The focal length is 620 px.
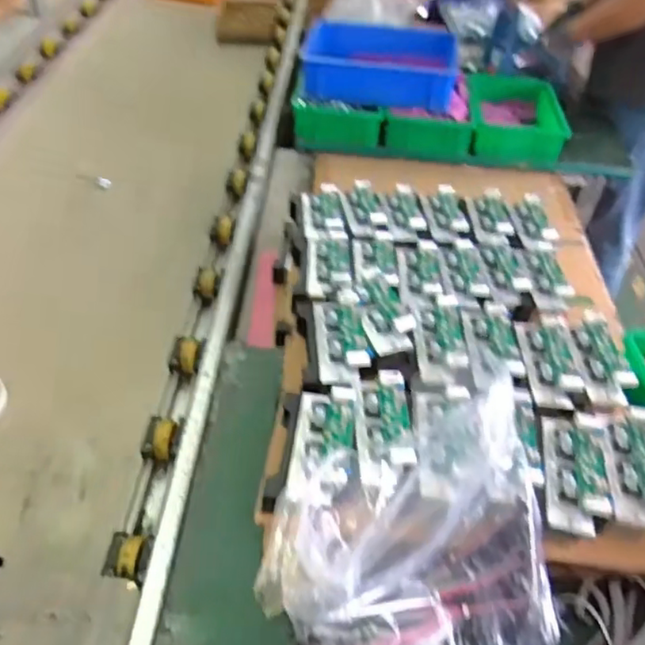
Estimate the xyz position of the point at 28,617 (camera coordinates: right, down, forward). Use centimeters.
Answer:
(-27.2, 27.4, 57.3)

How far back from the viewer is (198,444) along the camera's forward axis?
71.1 centimetres

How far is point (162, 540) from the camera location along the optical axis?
625 millimetres

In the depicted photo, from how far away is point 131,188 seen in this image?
1.213 metres

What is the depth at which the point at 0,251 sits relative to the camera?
3.521 feet

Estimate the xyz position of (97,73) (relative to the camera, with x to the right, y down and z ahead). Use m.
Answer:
(-0.547, -0.606, 1.504)

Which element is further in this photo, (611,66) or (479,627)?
(611,66)

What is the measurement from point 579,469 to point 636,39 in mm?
1066

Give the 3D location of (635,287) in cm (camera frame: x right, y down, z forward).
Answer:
(107.4, -12.1, 211.8)

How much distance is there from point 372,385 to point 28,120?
3.456ft

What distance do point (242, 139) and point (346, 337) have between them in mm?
702

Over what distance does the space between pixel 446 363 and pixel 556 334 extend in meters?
0.148

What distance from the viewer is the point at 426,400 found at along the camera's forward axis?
2.153 ft

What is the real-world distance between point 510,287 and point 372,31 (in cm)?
73.1

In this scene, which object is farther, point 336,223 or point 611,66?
point 611,66

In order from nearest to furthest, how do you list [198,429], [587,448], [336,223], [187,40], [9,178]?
[587,448] < [198,429] < [336,223] < [9,178] < [187,40]

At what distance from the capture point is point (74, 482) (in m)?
0.755

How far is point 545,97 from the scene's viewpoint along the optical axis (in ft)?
4.350

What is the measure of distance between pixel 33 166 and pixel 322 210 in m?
0.629

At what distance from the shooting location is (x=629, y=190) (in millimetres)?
1461

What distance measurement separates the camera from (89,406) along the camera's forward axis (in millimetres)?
841

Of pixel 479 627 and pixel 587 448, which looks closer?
pixel 479 627

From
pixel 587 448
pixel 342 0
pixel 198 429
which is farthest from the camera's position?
pixel 342 0
